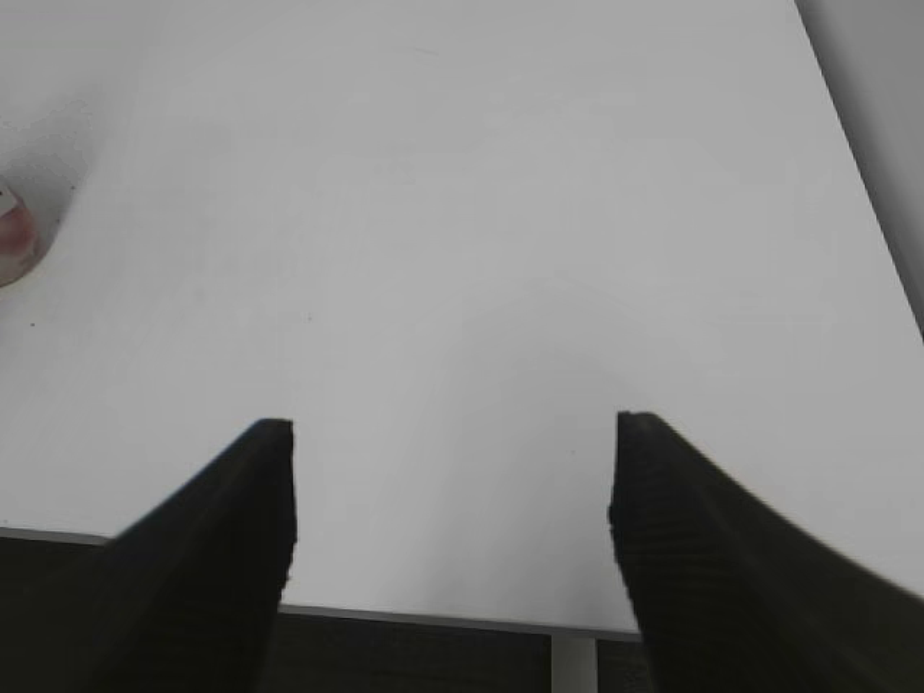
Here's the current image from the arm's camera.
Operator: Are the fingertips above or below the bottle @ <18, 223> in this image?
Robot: below
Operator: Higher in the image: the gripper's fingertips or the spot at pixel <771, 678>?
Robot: the gripper's fingertips
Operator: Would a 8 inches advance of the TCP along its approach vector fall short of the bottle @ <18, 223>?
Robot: yes
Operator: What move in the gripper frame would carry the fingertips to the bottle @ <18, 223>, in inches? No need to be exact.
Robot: left 10 inches, down 2 inches and forward 12 inches
